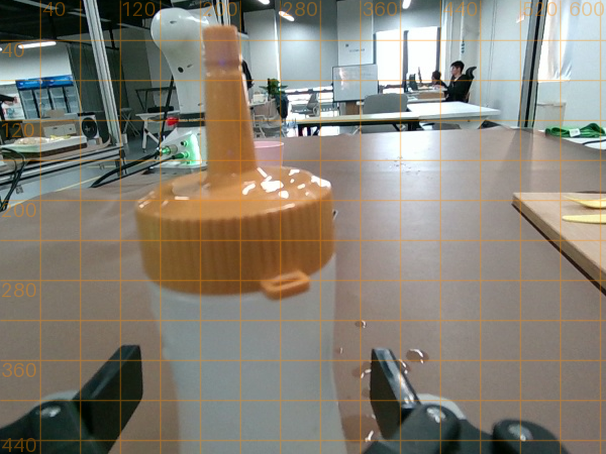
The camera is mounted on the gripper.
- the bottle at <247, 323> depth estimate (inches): 3.1
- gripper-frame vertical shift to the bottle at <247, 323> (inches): up by 1.8
